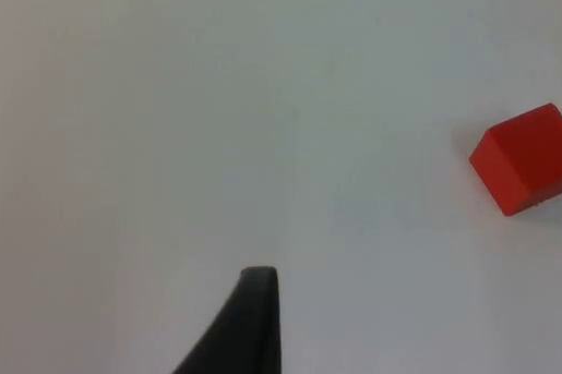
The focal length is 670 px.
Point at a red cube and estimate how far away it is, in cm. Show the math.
Location: (533, 157)
Opposite edges: (505, 120), (554, 196)
Size in the image = √((554 - 505)² + (196 - 120)²) = 90 px
Physical size ≈ 6.1 cm
Distance = focal length · physical size / size in the image = 670 · 6.1 / 90 = 45.4 cm
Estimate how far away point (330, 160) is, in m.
0.462
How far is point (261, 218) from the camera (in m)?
0.440
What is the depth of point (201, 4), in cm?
52.2
